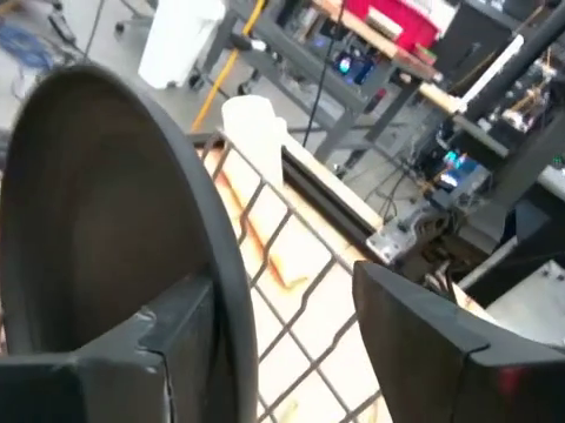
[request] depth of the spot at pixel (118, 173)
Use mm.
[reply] 156 mm from the camera.
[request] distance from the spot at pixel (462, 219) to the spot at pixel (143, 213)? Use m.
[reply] About 0.497 m, straight-line.
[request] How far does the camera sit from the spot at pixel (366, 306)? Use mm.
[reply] I'd say 95 mm.
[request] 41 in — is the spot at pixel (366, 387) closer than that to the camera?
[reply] yes
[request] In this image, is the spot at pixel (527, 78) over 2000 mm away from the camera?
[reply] no
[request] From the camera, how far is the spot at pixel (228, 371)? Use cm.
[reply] The camera is 9.6 cm from the spot at pixel (228, 371).
